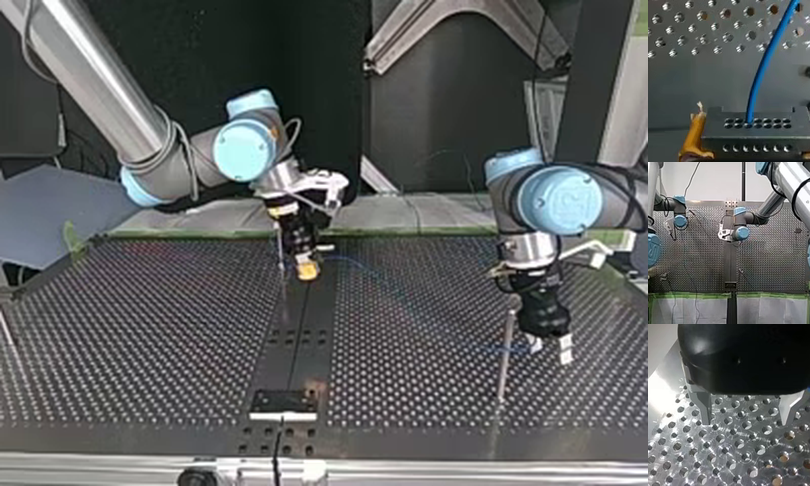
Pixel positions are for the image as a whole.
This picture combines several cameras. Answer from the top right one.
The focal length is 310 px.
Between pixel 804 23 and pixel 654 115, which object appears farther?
pixel 654 115

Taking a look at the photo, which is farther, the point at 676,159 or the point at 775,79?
the point at 676,159

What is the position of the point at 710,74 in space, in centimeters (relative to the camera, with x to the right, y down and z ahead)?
(-1.6, -0.6, 27.5)

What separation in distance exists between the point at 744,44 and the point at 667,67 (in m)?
0.072

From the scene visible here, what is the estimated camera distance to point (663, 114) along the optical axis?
0.290 metres

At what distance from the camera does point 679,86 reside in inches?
11.12

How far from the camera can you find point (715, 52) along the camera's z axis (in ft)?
0.890

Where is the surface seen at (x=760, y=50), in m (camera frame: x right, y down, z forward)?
(0.027, -0.026, 0.264)

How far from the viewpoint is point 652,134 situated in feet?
0.968

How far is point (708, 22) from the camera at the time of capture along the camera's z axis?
0.268m

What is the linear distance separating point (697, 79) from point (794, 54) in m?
0.088

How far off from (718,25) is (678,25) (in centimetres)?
3.5

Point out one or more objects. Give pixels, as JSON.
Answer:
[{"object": "blue cable", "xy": [777, 34]}, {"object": "grey connector", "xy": [758, 130]}]

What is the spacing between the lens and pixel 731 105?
0.276 m

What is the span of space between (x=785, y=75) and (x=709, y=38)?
0.236 feet

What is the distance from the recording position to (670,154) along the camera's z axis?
0.295m

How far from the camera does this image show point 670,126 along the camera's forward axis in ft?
0.952
